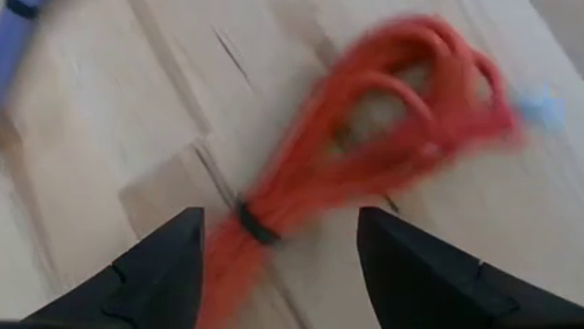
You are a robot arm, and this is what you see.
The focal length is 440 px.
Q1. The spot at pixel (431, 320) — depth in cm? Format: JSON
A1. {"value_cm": 7.6}

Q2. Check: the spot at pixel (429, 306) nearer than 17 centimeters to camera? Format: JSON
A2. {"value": true}

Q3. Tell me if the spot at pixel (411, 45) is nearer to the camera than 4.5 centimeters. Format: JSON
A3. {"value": false}

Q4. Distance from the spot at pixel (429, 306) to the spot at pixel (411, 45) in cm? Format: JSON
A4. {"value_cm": 6.2}

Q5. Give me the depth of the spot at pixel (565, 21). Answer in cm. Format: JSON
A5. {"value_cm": 10.4}

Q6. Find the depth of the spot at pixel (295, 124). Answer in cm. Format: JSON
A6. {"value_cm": 12.3}

